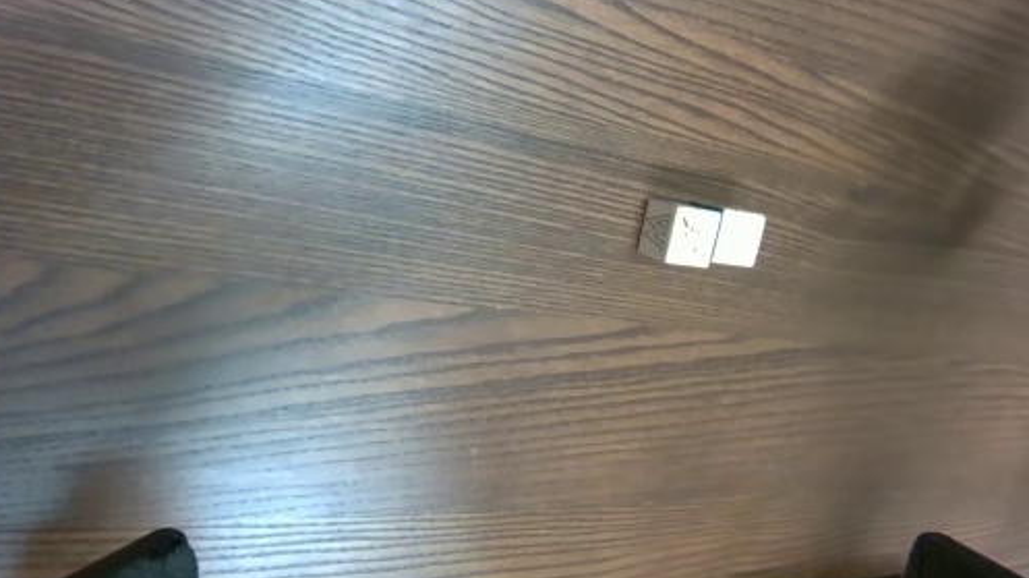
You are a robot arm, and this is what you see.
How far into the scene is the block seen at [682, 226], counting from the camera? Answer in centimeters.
35.0 centimeters or so.
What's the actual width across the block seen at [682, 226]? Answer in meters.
Roughly 0.040 meters.
